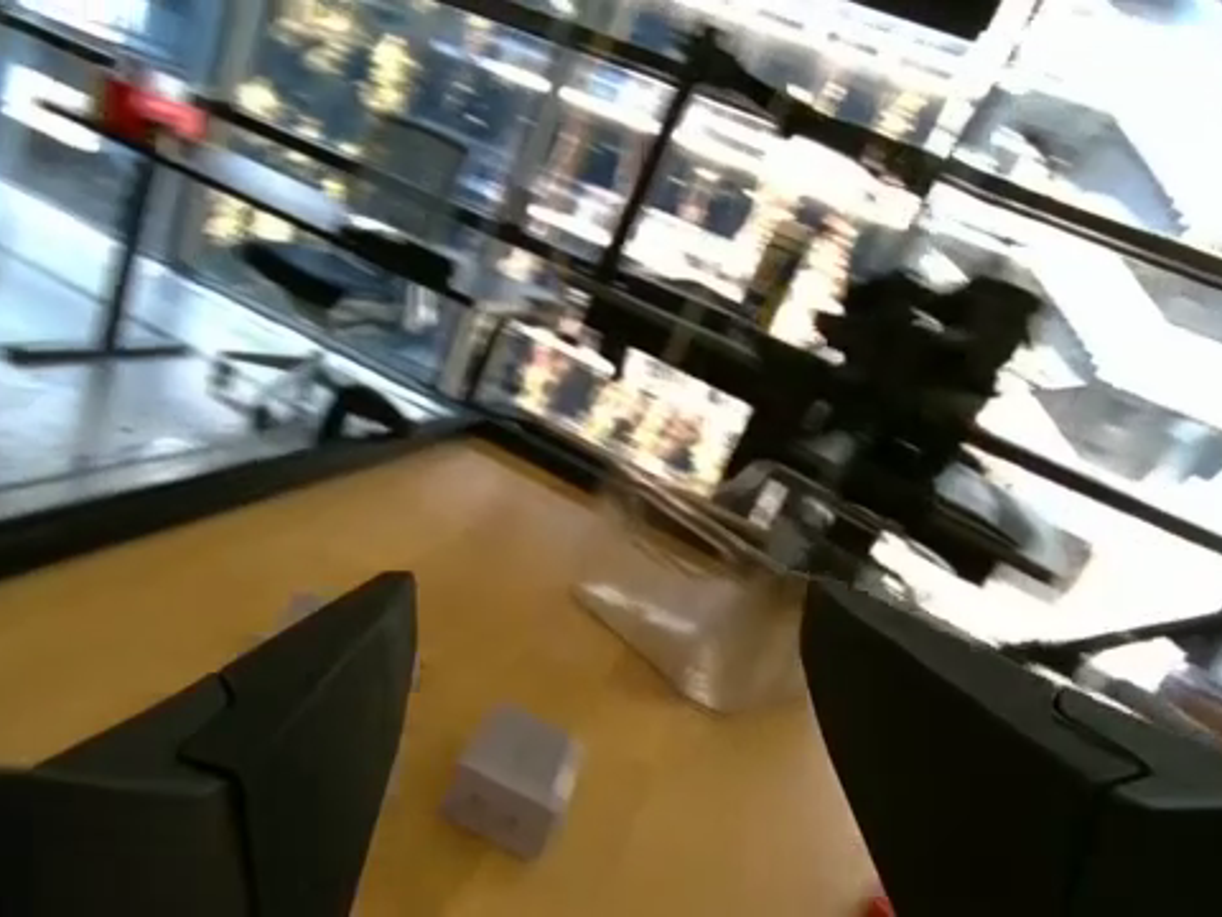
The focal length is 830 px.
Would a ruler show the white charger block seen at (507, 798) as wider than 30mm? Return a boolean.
True
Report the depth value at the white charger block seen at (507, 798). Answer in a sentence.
The estimated depth of the white charger block seen at (507, 798) from the camera is 33.4cm.
